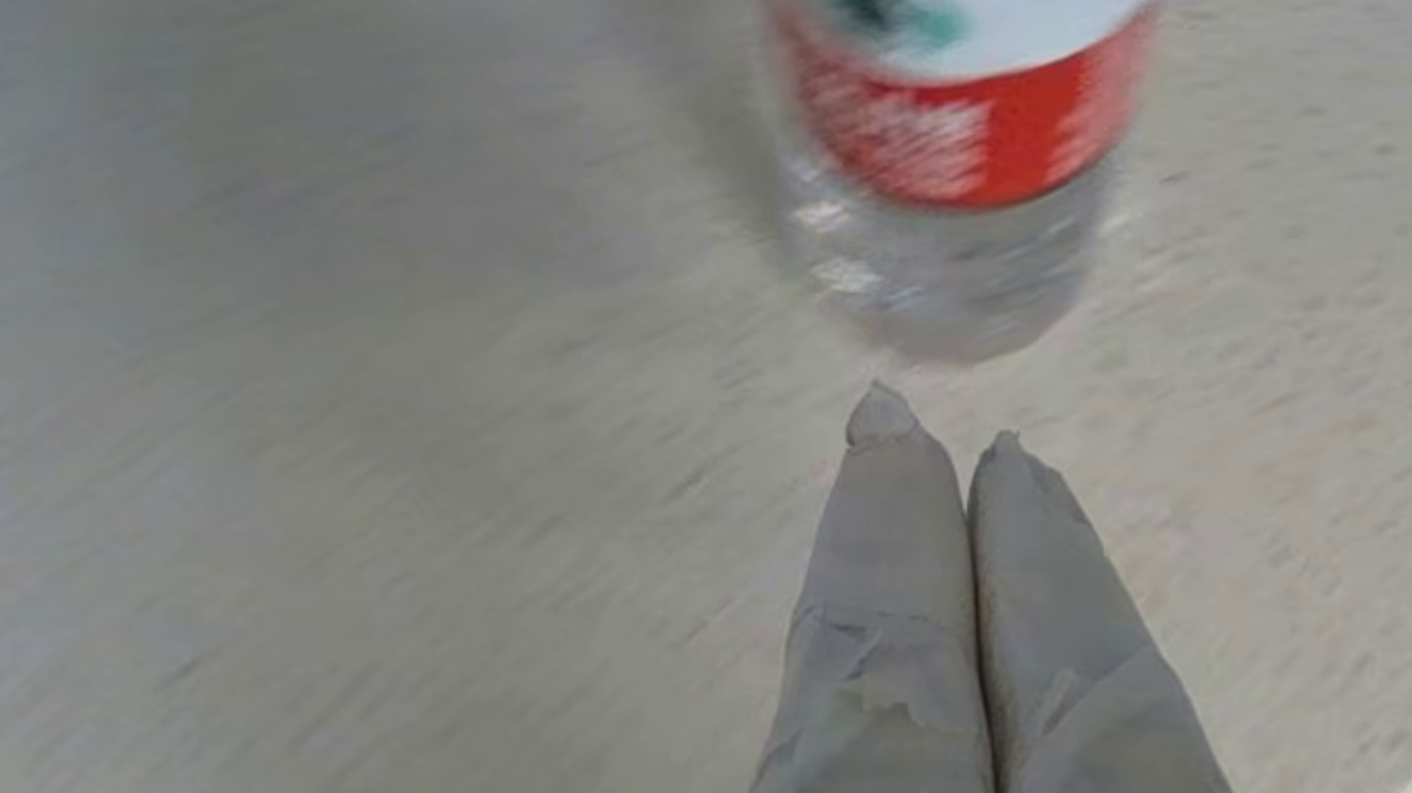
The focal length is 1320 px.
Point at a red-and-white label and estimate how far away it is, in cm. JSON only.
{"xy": [966, 49], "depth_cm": 18.1}
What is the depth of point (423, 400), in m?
0.274
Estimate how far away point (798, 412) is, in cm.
27.1
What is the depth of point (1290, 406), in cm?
26.9
